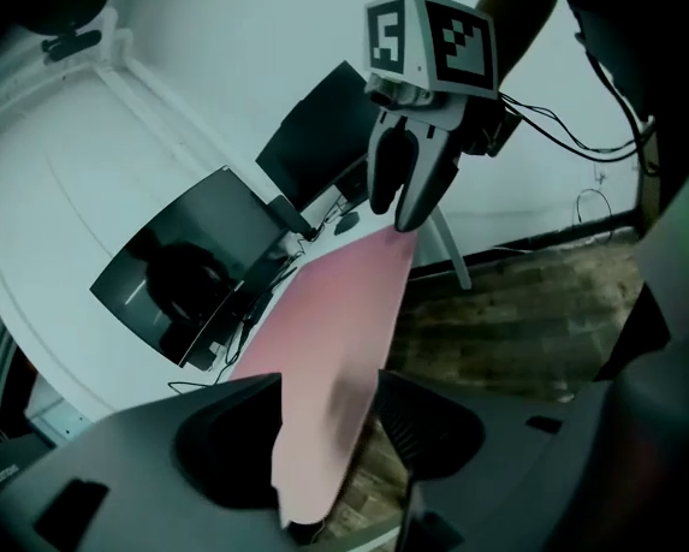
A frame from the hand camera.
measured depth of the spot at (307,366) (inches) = 8.9
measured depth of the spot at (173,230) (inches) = 16.5
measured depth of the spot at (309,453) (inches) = 5.0
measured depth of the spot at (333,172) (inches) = 25.7
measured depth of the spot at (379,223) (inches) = 16.6
